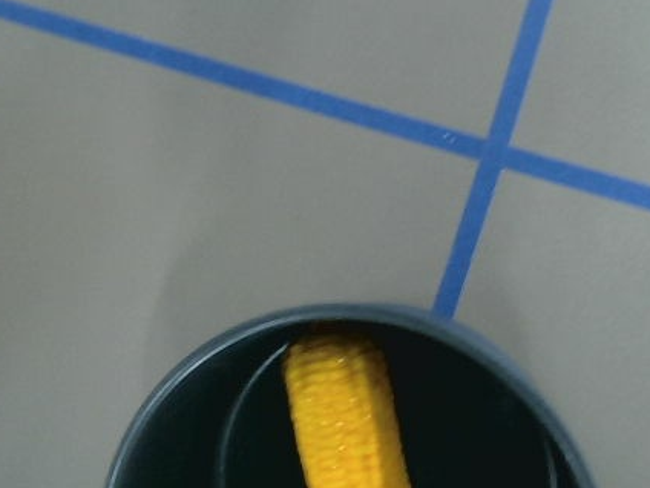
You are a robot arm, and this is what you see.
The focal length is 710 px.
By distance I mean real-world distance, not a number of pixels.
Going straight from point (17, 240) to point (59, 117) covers 6.3 centimetres.
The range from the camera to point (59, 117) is 35.1 centimetres.
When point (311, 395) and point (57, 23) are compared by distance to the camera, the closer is point (311, 395).
